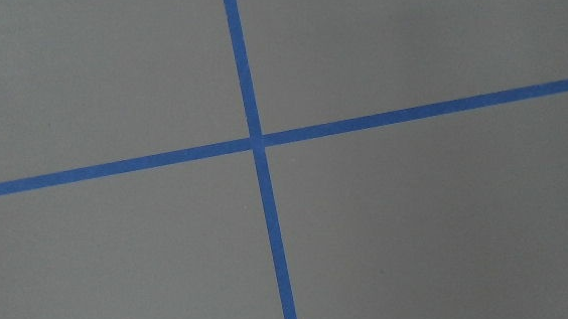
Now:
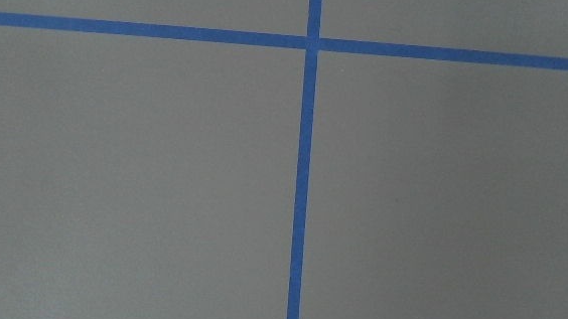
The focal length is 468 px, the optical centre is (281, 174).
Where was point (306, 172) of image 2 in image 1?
[284, 269]
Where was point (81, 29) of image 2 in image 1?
[31, 187]
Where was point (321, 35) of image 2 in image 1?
[264, 132]
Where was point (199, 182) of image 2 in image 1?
[181, 306]
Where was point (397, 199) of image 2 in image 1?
[383, 273]
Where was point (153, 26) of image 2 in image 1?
[99, 166]
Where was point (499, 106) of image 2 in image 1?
[460, 153]
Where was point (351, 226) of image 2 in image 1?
[344, 312]
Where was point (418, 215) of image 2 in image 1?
[409, 284]
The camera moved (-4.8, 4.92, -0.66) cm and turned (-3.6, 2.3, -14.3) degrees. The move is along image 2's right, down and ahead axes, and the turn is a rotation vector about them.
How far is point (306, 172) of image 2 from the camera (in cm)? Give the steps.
Match in image 1: (284, 269)
Lens distortion: small
Corrected for the turn = (284, 269) rotated by (3.6, -2.3, 14.3) degrees = (246, 235)
Shift in y = 235 - 172 = 63 px
Pixels from centre = 235 - 174 = 61 px
Depth = (focal length * move down - pixels from centre * move ahead) / shift = (468 * 4.92 - 61 * (-0.66)) / 63 = (2302.56 - (-40.26)) / 63 = 2342.82 / 63 = 37.2 cm
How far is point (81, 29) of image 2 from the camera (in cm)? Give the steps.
Match in image 1: (31, 187)
Lens distortion: small
Corrected for the turn = (31, 187) rotated by (3.6, -2.3, 14.3) degrees = (14, 92)
Shift in x = 14 - 81 = -67 px
Pixels from centre = 14 - 281 = -267 px
Depth = (focal length * move right - pixels from centre * move ahead) / shift = (468 * (-4.8) - (-267) * (-0.66)) / (-67) = (-2246.4 - 176.22) / (-67) = -2422.62 / (-67) = 36.2 cm
